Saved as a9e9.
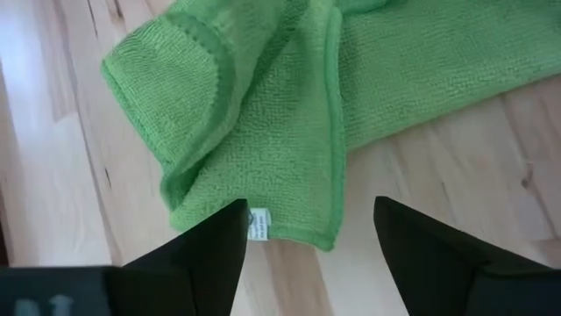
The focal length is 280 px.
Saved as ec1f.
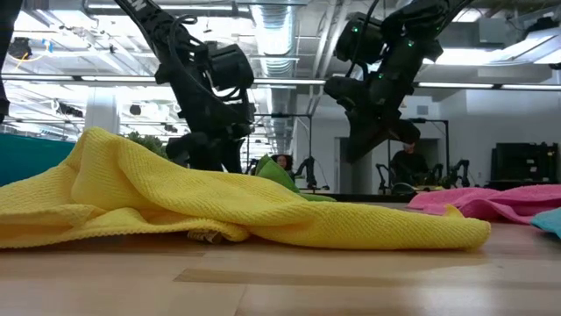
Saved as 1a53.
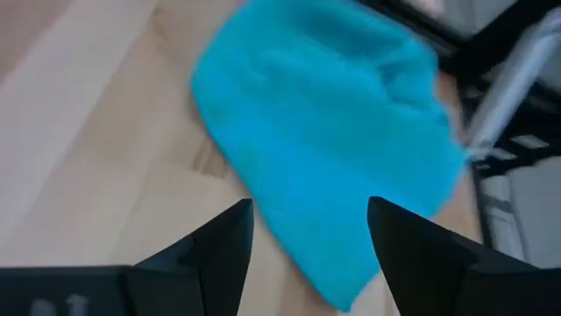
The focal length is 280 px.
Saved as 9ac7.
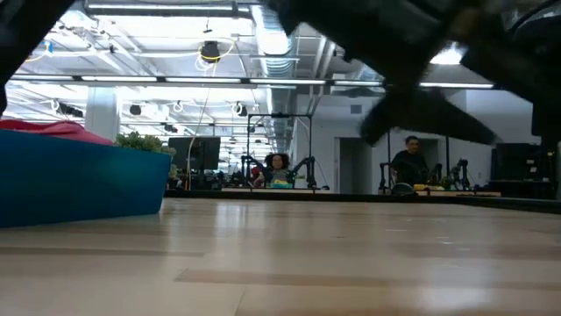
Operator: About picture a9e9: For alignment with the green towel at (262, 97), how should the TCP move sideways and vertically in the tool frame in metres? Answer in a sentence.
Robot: You'd go 0.020 m to the left and 0.038 m up.
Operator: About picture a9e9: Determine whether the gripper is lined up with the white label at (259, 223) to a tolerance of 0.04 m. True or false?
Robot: True
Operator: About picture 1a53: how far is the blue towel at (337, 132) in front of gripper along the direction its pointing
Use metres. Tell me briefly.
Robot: Looks like 0.112 m.
